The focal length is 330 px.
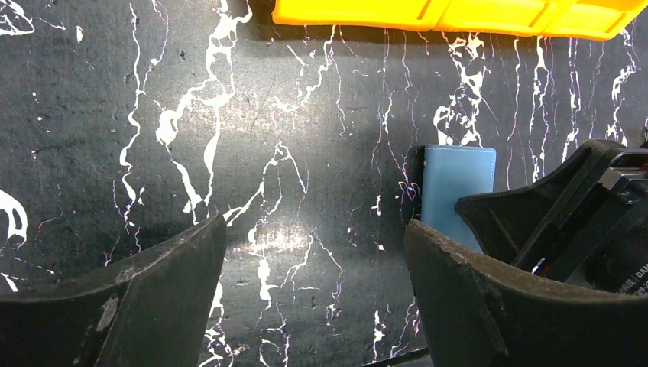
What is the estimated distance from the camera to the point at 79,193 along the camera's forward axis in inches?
7.07

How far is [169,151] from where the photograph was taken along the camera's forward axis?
197 millimetres

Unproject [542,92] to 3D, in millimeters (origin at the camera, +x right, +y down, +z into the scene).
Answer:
(235, -99, 341)

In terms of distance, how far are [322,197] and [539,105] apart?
0.264 meters

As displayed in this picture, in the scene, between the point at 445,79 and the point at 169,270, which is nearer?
the point at 169,270

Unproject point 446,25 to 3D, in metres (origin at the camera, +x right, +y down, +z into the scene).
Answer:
(0.093, -0.117, 0.238)

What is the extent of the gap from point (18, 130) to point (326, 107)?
177 mm

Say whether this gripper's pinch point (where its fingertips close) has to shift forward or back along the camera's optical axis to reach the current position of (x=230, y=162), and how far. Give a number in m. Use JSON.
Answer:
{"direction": "forward", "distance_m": 0.063}

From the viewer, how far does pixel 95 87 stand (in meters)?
0.179

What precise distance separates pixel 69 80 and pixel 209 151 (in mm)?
80

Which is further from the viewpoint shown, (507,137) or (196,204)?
(507,137)

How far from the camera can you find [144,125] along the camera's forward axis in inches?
7.51

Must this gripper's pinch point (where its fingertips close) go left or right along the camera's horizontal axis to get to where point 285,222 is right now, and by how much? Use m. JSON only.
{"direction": "left", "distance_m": 0.020}

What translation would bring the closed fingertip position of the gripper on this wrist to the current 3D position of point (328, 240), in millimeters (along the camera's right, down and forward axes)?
(10, 22, 97)

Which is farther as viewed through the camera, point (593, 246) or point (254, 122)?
point (254, 122)

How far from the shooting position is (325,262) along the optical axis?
24.7 cm

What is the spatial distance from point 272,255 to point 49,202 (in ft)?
0.429

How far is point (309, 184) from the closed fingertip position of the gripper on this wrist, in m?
0.090

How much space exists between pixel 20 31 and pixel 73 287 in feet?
0.544

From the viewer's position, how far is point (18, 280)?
6.73 inches

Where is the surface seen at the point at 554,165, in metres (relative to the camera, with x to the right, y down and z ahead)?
(0.259, -0.023, 0.358)

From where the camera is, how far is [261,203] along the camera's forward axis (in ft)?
0.732

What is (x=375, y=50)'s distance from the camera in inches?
9.95

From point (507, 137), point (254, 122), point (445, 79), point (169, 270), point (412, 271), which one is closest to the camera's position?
point (169, 270)

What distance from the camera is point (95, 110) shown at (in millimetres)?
180

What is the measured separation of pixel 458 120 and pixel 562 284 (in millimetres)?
239

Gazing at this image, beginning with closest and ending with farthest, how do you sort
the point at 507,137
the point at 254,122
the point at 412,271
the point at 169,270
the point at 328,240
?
1. the point at 169,270
2. the point at 412,271
3. the point at 254,122
4. the point at 328,240
5. the point at 507,137
